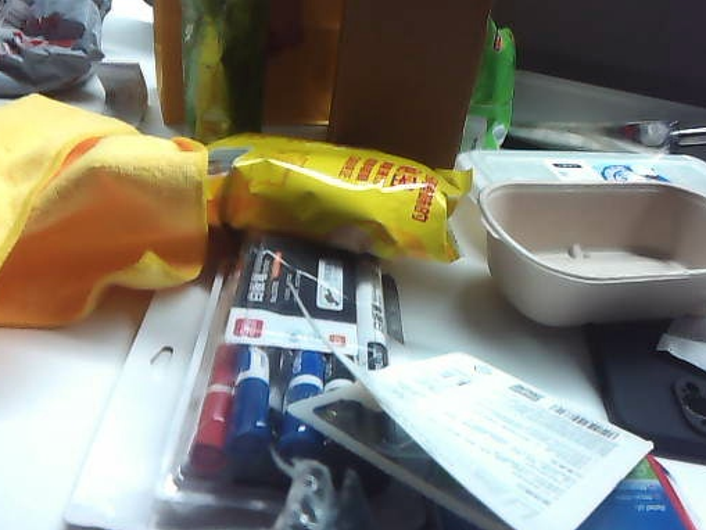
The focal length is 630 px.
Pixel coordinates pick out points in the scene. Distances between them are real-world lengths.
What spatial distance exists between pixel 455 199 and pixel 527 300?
0.243ft

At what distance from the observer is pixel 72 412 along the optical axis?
29.2cm

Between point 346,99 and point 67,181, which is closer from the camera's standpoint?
point 67,181

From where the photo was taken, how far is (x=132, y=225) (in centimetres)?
33.3

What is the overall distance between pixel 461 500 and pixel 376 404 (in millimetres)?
71

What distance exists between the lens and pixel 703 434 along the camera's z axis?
1.004 feet

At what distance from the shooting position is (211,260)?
1.278ft

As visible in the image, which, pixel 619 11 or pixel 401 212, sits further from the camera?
pixel 619 11

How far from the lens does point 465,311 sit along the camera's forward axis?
1.264 ft

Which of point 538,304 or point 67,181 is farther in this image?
point 538,304

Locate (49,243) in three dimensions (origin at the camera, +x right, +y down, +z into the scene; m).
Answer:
(-0.154, -0.011, 0.333)

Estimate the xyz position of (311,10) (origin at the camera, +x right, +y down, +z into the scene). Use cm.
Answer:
(-3.6, -22.0, 54.2)

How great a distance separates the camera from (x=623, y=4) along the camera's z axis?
61.8cm

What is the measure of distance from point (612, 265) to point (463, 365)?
17.6cm

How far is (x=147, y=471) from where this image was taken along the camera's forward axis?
26.9 cm

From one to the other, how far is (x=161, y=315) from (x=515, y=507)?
222mm

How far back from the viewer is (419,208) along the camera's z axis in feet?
1.129

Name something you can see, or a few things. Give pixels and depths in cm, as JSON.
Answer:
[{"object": "phone", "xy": [680, 396], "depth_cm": 32.7}]
